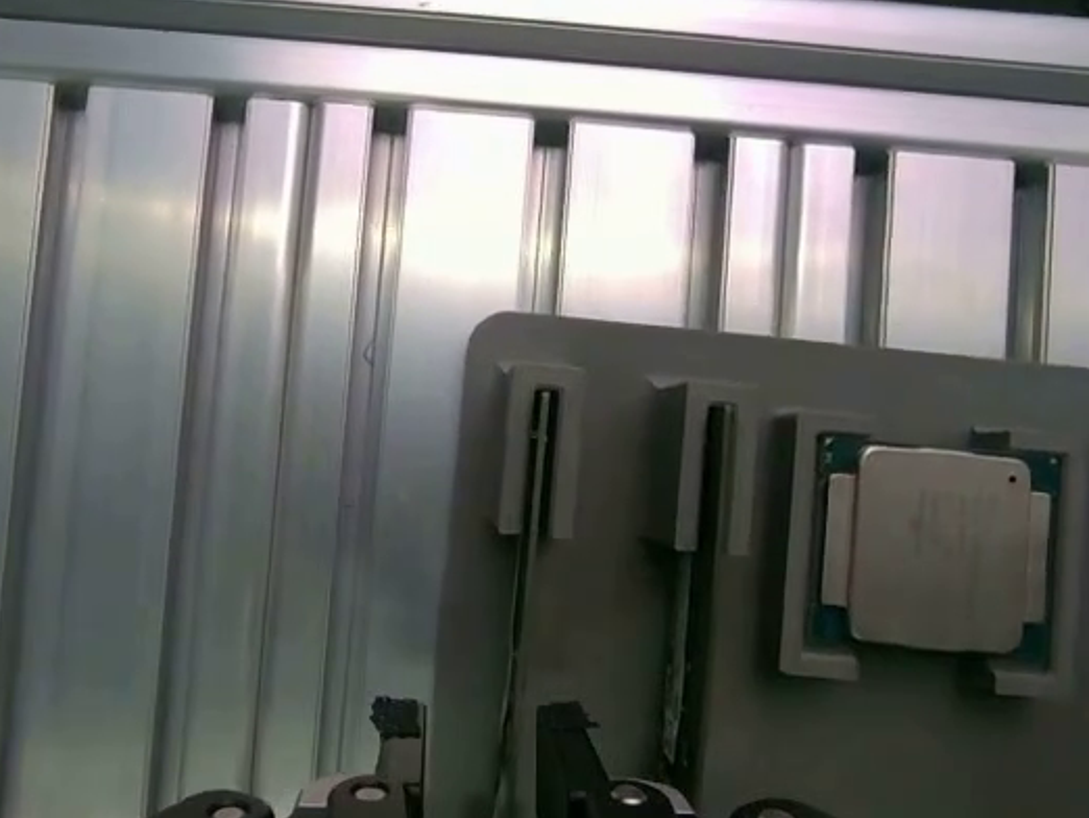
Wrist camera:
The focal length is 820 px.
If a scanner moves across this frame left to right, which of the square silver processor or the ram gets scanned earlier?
The ram
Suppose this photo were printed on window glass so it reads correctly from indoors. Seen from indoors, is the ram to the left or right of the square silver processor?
Left
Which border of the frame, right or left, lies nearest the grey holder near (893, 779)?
Right
